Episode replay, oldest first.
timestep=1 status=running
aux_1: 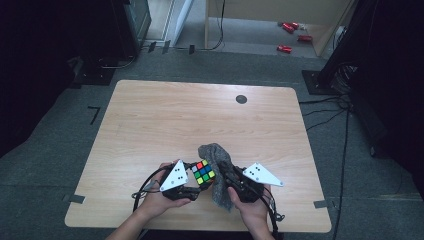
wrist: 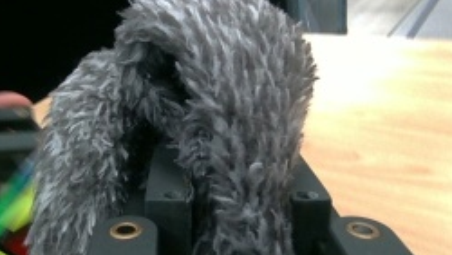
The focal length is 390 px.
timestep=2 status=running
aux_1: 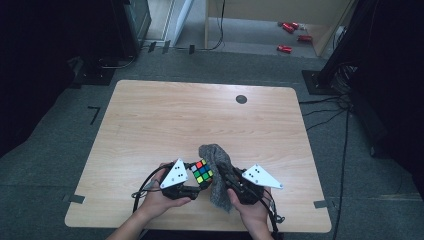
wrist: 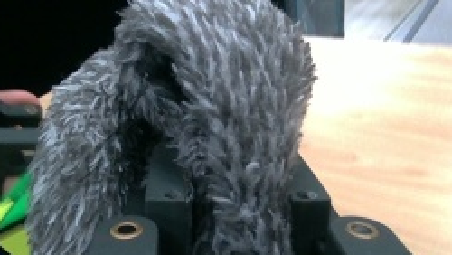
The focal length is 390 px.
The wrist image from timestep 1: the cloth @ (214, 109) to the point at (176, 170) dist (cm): 1.5
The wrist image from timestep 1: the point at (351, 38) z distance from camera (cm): 52.8
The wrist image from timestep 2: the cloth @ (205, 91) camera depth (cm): 7.8
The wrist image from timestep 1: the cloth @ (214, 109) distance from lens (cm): 7.8
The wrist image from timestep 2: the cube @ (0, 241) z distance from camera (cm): 10.4
